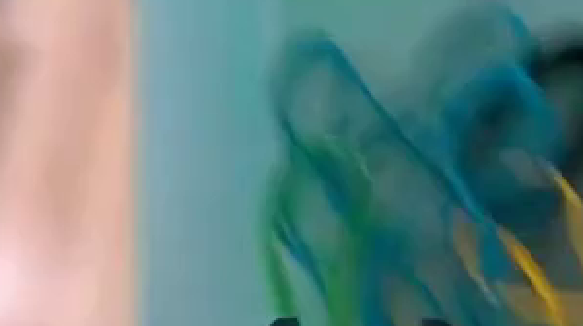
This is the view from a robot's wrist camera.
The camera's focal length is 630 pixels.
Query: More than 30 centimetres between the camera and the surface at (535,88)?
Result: no
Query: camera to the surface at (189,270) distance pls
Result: Roughly 20.8 centimetres from the viewpoint.
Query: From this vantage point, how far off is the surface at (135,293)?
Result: Approximately 21.3 centimetres.
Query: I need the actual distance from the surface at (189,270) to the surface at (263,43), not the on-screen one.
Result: About 8.3 centimetres apart.
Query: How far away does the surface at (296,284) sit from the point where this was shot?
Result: 19.1 centimetres.
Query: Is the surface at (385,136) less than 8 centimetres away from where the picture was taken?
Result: no
